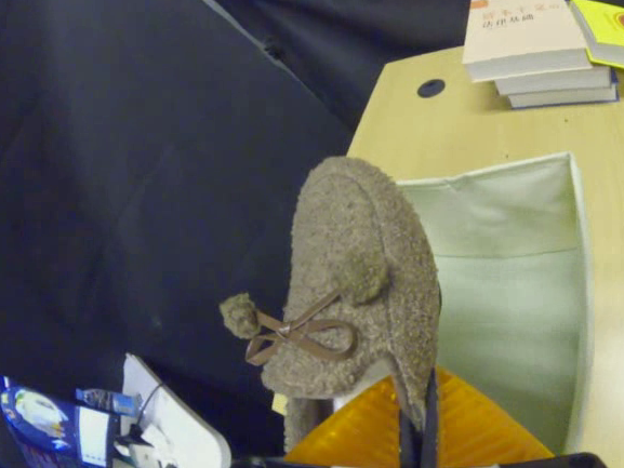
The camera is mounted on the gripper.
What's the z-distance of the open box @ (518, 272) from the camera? About 338 millimeters.
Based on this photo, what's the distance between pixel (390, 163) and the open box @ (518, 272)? About 301 millimeters.
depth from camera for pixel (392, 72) The camera is 697 millimeters from pixel (392, 72).
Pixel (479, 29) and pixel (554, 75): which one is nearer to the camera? That would be pixel (554, 75).
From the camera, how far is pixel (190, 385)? 875 millimeters or so.
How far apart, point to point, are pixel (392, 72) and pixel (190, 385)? Roughly 1034 millimeters.
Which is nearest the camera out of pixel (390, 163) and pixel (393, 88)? Should be pixel (390, 163).
